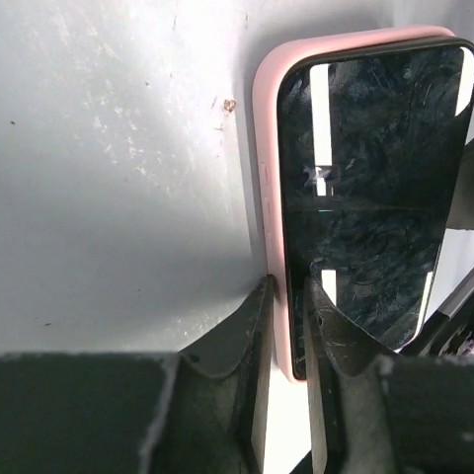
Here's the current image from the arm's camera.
The gap from the gripper tips to the phone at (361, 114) is around 7cm.
